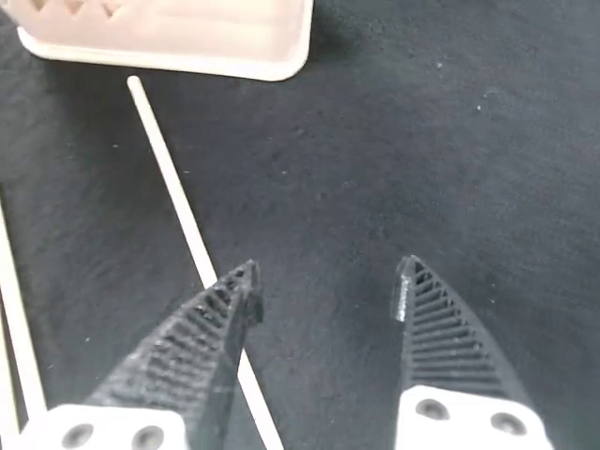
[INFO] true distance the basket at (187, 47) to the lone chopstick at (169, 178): 6.4cm
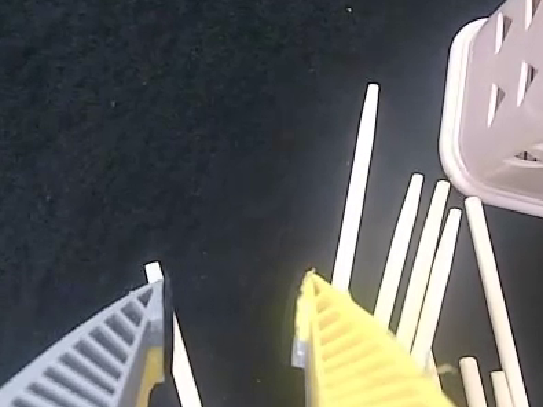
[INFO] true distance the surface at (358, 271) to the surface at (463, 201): 4.8cm
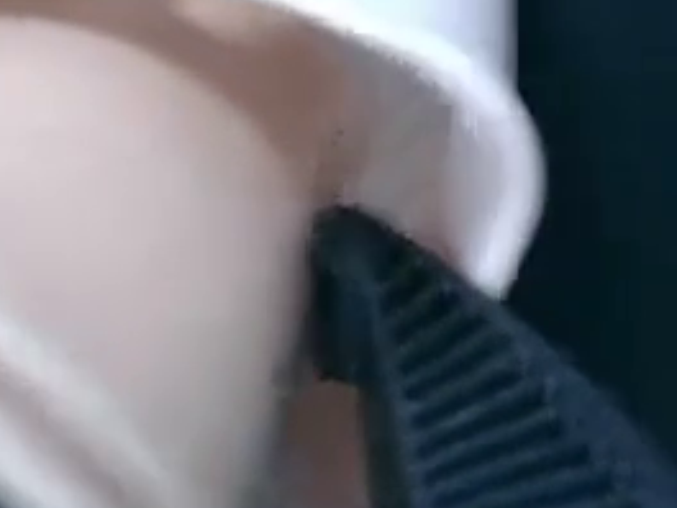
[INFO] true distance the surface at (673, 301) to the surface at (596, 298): 1.5cm
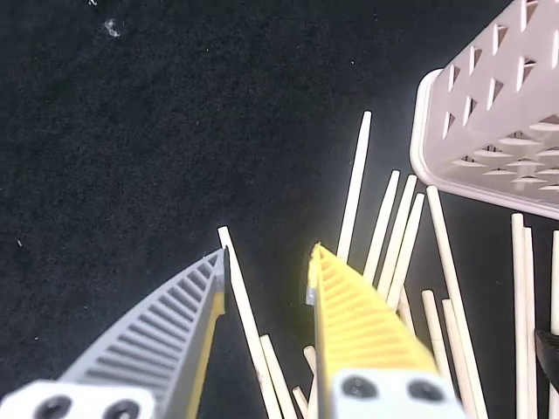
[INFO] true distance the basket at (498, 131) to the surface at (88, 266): 18.8cm
